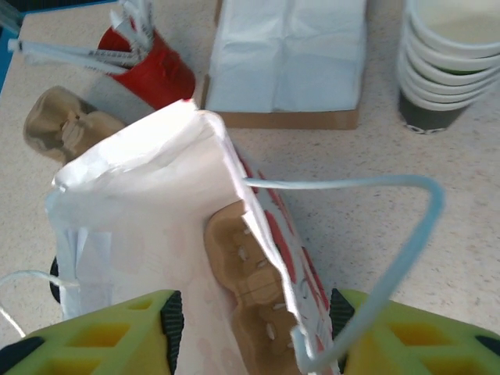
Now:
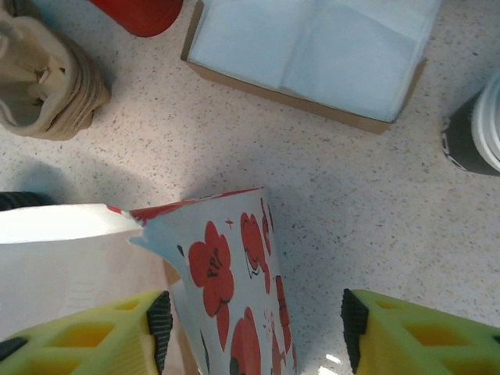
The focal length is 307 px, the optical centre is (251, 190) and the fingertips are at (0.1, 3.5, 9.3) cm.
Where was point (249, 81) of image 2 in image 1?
[250, 112]
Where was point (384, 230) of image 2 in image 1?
[382, 198]
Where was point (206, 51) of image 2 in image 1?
[216, 102]
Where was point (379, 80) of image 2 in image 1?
[339, 88]
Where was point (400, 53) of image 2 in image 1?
[348, 70]
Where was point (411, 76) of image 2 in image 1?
[360, 81]
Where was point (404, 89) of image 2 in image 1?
[358, 89]
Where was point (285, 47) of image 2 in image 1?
[269, 86]
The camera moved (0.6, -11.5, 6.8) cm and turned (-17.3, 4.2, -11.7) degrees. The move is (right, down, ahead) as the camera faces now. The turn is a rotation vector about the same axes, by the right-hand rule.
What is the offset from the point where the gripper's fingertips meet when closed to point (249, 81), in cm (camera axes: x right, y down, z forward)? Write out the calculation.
Match in image 1: (250, 112)
Lens distortion: small
Without the rotation = (250, 112) rotated by (17.3, -4.2, 11.7) degrees = (254, 1)
Disparity in y = 1 - 81 = -80 px
Pixels from centre = 1 - 190 = -189 px
Depth = (focal length · move down - pixels from centre · move ahead) / disparity = (307 · (-11.5) - (-189) · 6.8) / (-80) = (-3530.5 - (-1285.2)) / (-80) = -2245.3 / (-80) = 28.1 cm
Right of the camera = (x - centre x) · depth / focal length = (249 - 251) · 28.1 / 307 = -0.2 cm
Down from the camera = (y - centre y) · depth / focal length = (81 - 190) · 28.1 / 307 = -10.0 cm
Offset = (right, down, depth) - fingertips = (-0.2, -10.0, 28.1) - (0.1, 3.5, 9.3) = (-0.3, -13.5, 18.8) cm
Would the fingertips close on that exact spot? no
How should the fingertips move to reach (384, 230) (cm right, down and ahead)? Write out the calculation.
Match in image 1: (382, 198)
Lens distortion: small
Without the rotation = (382, 198) rotated by (17.3, -4.2, 11.7) degrees = (364, 130)
Disparity in y = 130 - 230 = -100 px
Pixels from centre = 130 - 190 = -60 px
Depth = (focal length · move down - pixels from centre · move ahead) / disparity = (307 · (-11.5) - (-60) · 6.8) / (-100) = (-3530.5 - (-408)) / (-100) = -3122.5 / (-100) = 31.2 cm
Right of the camera ≈ 13.7 cm
Down from the camera ≈ 4.1 cm
Offset = (right, down, depth) - fingertips = (13.7, 4.1, 31.2) - (0.1, 3.5, 9.3) = (13.6, 0.6, 21.9) cm
Would the fingertips close on that exact spot? no
